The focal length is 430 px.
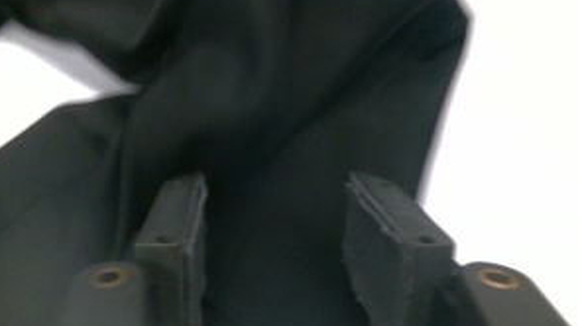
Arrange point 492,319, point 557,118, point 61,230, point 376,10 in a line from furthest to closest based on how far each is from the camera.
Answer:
point 557,118
point 376,10
point 61,230
point 492,319

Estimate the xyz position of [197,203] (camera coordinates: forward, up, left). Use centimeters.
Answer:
(8.6, -0.8, 1.9)

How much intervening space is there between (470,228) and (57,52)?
155 millimetres

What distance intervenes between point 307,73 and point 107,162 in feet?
0.212

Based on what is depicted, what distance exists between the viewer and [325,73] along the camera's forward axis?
5.21 inches

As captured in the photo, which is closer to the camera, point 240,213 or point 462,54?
point 240,213

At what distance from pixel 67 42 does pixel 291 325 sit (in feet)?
0.430

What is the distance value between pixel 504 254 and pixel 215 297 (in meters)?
0.088

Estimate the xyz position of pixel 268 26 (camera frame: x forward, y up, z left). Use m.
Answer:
(0.120, 0.038, 0.006)

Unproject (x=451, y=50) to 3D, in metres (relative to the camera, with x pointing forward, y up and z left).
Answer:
(0.162, 0.040, -0.057)

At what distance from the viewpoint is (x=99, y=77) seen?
0.476 ft

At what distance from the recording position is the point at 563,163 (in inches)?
6.05

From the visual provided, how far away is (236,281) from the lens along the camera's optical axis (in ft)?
0.333

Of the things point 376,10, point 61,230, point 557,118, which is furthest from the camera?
point 557,118

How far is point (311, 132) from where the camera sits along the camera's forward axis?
134mm

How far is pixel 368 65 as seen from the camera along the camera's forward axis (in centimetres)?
14.2

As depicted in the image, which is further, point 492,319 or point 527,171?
point 527,171

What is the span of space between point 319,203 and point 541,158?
8.5 cm

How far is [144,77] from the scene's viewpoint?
0.142m

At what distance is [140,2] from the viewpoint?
0.148m

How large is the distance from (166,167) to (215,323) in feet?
0.139

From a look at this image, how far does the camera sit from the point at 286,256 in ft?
0.352

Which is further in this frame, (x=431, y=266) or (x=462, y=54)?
(x=462, y=54)
